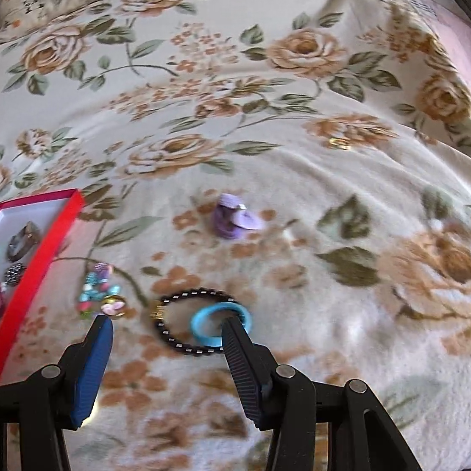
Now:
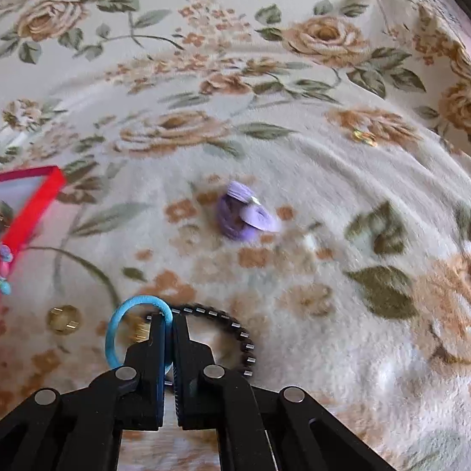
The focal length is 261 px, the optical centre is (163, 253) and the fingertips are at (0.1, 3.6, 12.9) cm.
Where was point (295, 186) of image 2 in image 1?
[276, 192]
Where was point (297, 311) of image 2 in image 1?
[278, 285]
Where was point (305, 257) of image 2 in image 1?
[283, 246]
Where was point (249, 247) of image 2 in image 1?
[239, 243]
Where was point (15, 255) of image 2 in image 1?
[47, 266]
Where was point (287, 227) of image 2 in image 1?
[269, 225]
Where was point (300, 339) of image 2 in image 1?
[281, 306]
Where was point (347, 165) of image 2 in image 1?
[321, 170]
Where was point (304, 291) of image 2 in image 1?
[283, 270]
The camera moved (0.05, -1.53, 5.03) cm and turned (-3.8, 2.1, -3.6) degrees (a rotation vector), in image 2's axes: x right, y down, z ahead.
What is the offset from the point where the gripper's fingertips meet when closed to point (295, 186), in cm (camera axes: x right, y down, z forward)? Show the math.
In image 1: (276, 192)
Lens distortion: too large to triangulate
Depth ≈ 18.5 cm
Right of the camera ≈ 10.5 cm
Down from the camera ≈ -5.4 cm
Offset = (right, down, depth) − fingertips = (10.5, -5.4, 18.5) − (0.1, 3.6, 12.9) = (10.4, -9.0, 5.6) cm
Would the fingertips close on that exact spot? no
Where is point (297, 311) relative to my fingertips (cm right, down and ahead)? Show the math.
In image 1: (278, 285)
Lens distortion: too large to triangulate
Depth ≈ 12.8 cm
Right of the camera ≈ 7.4 cm
Down from the camera ≈ 3.2 cm
Offset = (right, down, depth) − fingertips = (7.4, 3.2, 12.8) − (0.1, 3.6, 12.9) = (7.3, -0.4, -0.1) cm
Would the fingertips close on that exact spot? no
